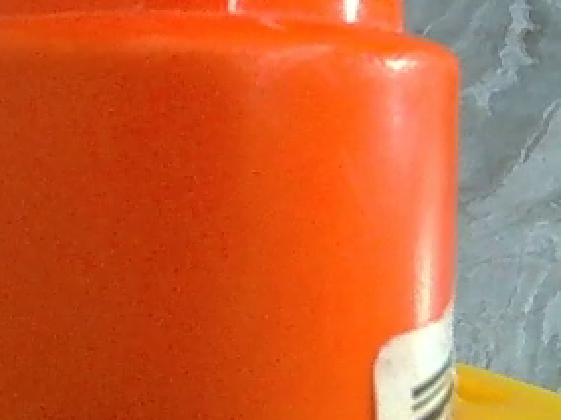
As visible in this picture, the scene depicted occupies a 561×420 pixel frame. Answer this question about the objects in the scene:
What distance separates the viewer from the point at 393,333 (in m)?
0.058

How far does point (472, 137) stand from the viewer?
41.8cm

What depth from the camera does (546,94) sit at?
448mm

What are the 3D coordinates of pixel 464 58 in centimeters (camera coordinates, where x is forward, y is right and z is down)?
(45.6, 10.3, -8.7)

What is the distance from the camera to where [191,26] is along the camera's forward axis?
0.050m

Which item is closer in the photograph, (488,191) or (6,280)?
(6,280)

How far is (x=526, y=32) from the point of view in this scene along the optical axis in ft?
1.568

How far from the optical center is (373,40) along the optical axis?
5.6 cm

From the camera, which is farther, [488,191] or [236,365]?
[488,191]

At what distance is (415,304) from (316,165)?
0.047 ft

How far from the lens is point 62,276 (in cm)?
5.0

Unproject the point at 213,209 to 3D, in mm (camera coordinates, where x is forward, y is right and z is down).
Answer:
(50, -4, 0)

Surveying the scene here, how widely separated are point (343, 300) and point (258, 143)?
0.012 m

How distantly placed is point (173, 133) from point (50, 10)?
0.014 metres

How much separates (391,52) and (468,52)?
42.5 cm

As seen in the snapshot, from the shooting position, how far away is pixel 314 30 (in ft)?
0.175

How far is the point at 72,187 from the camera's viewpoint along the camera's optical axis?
4.9 centimetres

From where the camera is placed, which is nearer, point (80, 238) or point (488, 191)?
point (80, 238)

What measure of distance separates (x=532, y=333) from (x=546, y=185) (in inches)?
3.38

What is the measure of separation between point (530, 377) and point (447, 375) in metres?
0.292

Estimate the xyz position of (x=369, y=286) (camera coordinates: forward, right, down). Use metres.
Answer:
(0.056, 0.006, 0.005)
